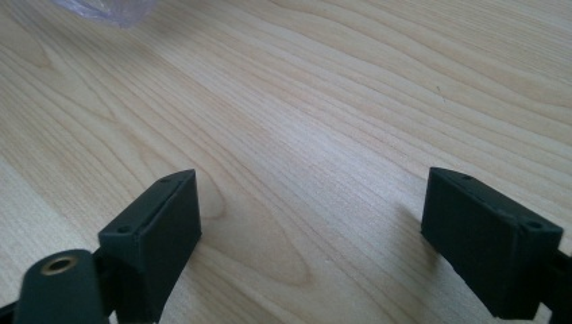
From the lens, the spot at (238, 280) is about 9 centimetres away.
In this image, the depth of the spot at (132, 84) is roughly 14 centimetres.
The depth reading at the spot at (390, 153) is 12 centimetres.
